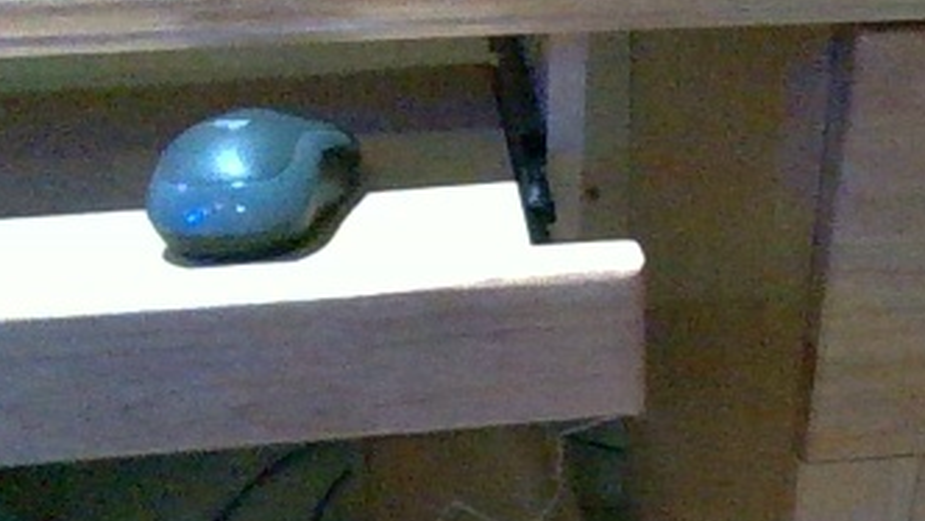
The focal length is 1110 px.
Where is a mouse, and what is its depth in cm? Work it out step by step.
Pixel: (249, 185)
Endpoints: (149, 186), (352, 186)
Size in the image = 352 - 149 = 203 px
True size: about 6.2 cm
Depth = focal length * true size / size in the image = 1110 * 6.2 / 203 = 33.9 cm
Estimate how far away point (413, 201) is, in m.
0.360
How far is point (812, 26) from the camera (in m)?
0.453
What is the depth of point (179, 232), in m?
0.320
